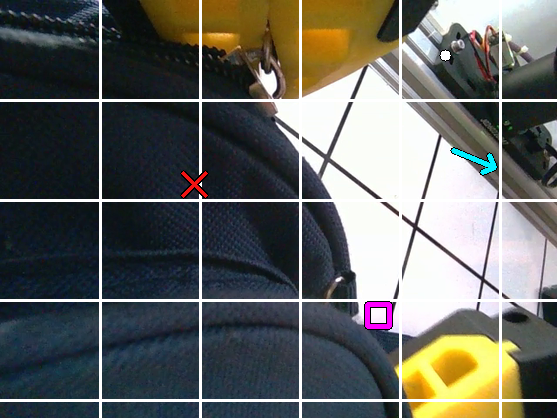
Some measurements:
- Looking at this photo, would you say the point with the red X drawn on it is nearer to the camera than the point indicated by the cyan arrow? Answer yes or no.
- yes
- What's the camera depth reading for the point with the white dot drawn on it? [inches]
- 12.8 inches
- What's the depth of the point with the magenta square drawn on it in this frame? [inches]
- 9.7 inches
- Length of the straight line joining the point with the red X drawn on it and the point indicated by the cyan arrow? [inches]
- 15.0 inches
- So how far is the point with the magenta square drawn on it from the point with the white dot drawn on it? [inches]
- 9.9 inches
